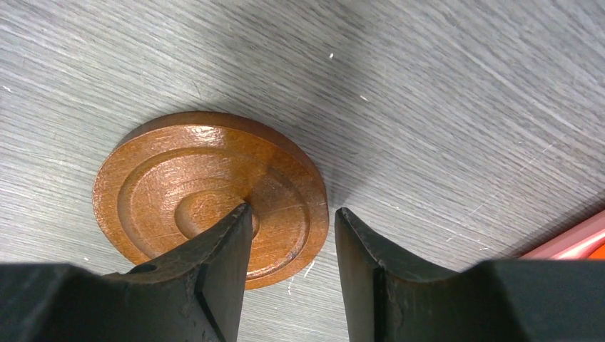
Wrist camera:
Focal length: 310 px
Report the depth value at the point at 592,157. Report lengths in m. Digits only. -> 0.143
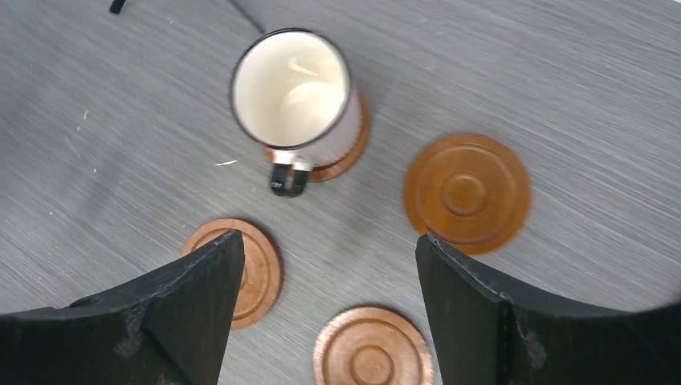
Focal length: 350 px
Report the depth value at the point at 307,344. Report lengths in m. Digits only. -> 0.332
